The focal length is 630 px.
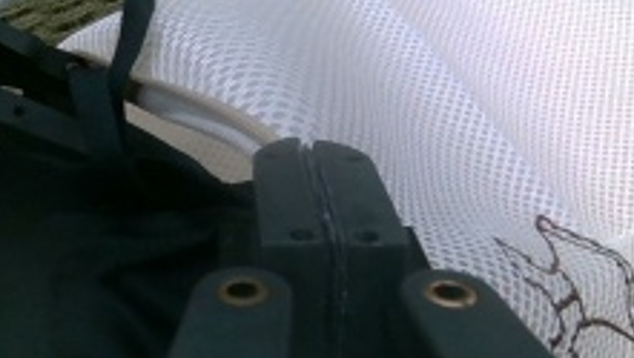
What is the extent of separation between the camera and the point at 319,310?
0.082m

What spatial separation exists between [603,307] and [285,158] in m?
0.173

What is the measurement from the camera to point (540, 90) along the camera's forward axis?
29.7cm

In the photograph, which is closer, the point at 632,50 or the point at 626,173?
the point at 626,173

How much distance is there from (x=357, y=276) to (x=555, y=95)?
0.796 ft

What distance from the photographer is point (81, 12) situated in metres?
0.295

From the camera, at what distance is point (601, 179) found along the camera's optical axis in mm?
269

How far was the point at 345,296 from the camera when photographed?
0.082 metres

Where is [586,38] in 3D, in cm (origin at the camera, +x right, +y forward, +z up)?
(13.1, 31.8, 6.9)

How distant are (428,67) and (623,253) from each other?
111 millimetres

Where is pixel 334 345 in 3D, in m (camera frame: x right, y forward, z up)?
(0.002, 0.082, -0.021)

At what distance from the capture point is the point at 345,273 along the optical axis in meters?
0.081

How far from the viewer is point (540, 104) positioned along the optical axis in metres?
0.292

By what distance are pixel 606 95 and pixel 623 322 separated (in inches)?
4.37

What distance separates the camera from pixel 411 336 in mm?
70

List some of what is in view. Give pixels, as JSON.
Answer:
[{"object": "garment", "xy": [32, 284]}]
